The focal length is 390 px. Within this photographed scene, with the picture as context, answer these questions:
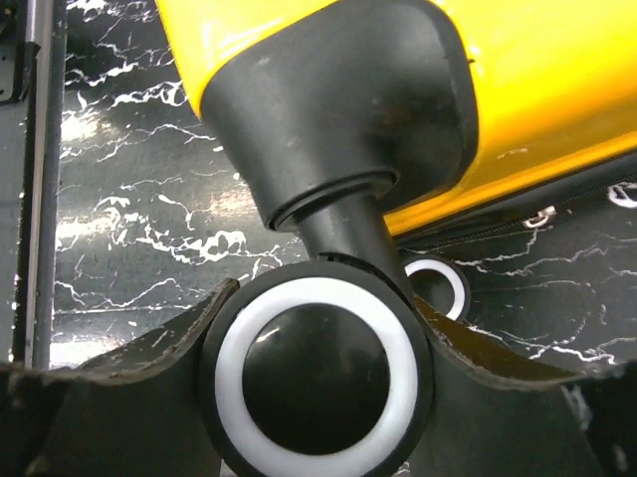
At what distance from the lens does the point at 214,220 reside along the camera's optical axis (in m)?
0.348

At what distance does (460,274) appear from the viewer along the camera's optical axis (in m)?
0.285

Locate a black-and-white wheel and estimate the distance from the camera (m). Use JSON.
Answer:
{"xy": [317, 383], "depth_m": 0.086}

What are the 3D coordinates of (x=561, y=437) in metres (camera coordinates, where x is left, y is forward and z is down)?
(-0.025, 0.041, 0.021)

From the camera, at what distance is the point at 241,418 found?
0.280 feet

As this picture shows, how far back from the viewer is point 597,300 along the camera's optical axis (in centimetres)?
27.2

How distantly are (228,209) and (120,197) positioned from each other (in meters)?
0.115

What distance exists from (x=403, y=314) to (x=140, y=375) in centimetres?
5.5

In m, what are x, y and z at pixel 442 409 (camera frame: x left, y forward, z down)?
(-0.022, 0.070, 0.030)

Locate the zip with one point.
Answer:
[542, 216]

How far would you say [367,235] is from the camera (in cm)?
10.7

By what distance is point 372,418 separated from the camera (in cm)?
8.4

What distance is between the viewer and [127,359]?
0.077 m

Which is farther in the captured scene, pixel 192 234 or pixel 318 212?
pixel 192 234

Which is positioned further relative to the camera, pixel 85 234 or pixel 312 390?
pixel 85 234

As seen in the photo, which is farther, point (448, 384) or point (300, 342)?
point (300, 342)

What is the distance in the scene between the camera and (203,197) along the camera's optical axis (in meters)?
0.354

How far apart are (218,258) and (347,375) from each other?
274 millimetres

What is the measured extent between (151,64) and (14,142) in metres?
0.175
